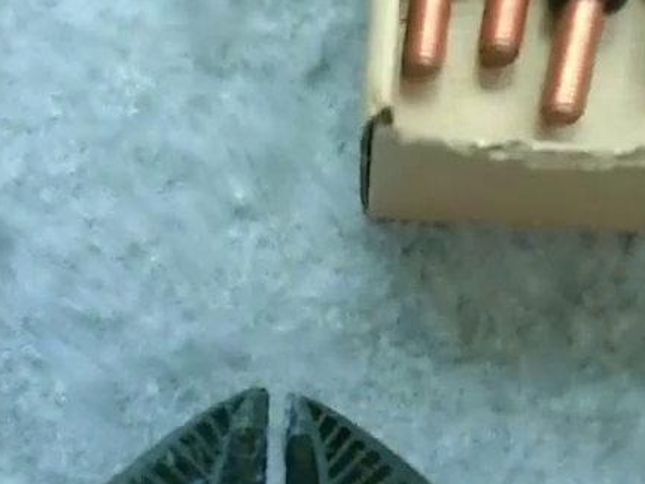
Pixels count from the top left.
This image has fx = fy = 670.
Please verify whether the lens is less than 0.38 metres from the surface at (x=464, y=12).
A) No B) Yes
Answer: B)
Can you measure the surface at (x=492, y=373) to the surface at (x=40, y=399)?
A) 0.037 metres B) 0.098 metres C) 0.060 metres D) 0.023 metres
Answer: B)
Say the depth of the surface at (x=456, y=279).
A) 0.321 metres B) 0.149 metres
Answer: B)
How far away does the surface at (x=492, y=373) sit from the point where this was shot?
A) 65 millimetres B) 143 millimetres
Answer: B)
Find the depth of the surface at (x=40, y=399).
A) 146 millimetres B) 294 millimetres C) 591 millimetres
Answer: A)
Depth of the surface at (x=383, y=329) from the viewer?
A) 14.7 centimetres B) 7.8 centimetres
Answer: A)
